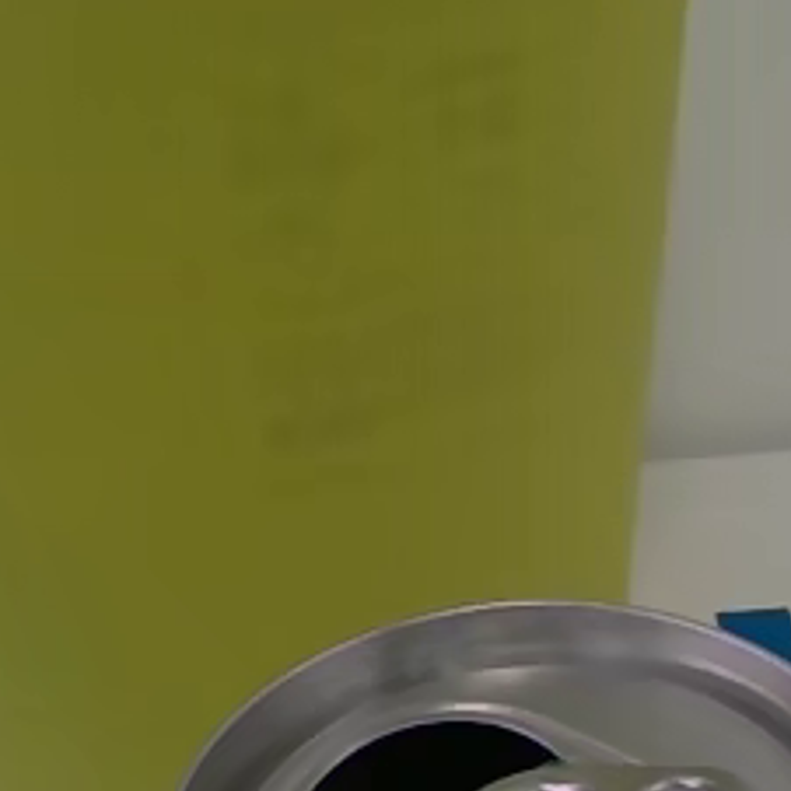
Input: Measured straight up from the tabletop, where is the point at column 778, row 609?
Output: It's 0 centimetres up.
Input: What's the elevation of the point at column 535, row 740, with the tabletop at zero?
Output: Its height is 13 centimetres.
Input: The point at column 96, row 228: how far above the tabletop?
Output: Its height is 14 centimetres.
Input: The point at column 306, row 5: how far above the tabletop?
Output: Its height is 17 centimetres.
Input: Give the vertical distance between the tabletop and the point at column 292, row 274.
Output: Its height is 13 centimetres.
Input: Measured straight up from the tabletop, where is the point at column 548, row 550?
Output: Its height is 7 centimetres.
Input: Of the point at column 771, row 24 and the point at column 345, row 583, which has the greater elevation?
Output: The point at column 771, row 24 is higher.
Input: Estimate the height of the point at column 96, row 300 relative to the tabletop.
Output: It's 13 centimetres up.
